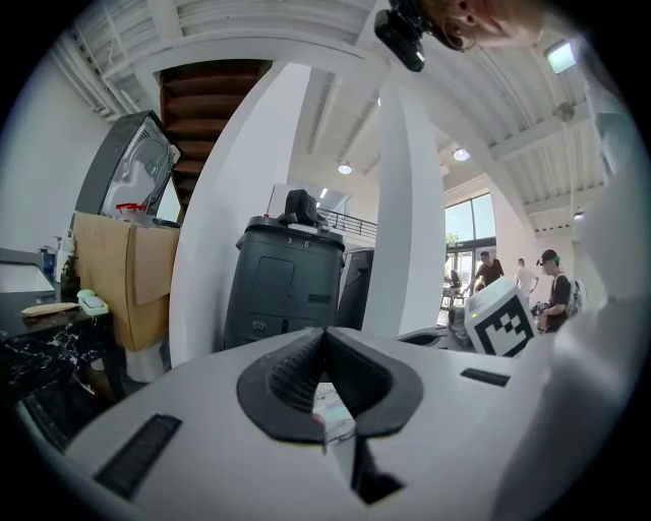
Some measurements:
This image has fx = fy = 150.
<question>quick q: the point at (335, 134) under 800 cm from the cam?</question>
<answer>Yes.</answer>
<question>How distant is the point at (453, 250) from the point at (408, 252)?</question>
<answer>About 654 cm, straight-line.</answer>
<question>i need the depth for the point at (445, 175)</question>
<answer>Maybe 422 cm.</answer>
<question>what is distance between the point at (445, 175) and the point at (444, 166)</question>
<answer>That's roughly 37 cm.</answer>
<question>I want to know how far the point at (408, 252) is from the camera.</question>
<answer>That's 48 cm.</answer>
